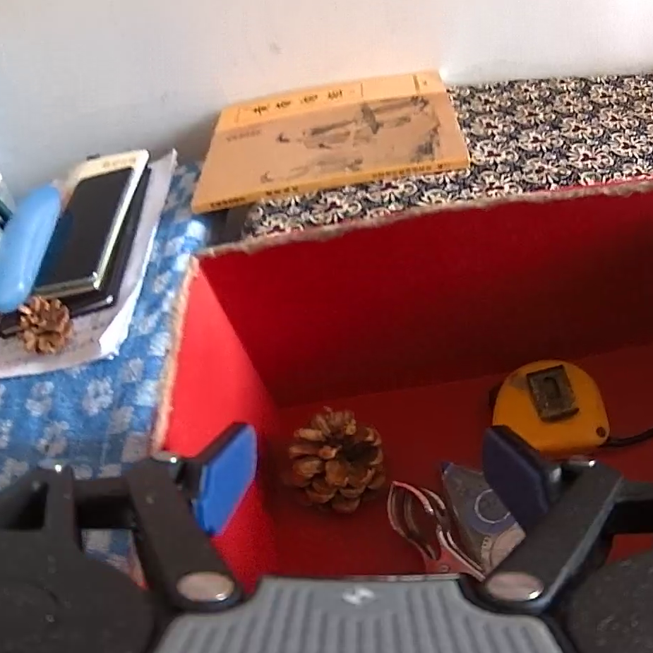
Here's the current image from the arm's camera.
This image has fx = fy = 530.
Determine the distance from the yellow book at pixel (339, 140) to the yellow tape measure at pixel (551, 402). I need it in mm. They're about 317 mm apart.
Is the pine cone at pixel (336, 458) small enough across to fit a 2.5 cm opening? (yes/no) No
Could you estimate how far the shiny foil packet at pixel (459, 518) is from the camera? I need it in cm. Maybe 23.0 cm.
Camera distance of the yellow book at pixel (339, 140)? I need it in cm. I'd estimate 46.7 cm.
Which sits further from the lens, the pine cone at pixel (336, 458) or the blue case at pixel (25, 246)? The blue case is the more distant one.
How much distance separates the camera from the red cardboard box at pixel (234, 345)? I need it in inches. Roughly 9.5 in from the viewpoint.
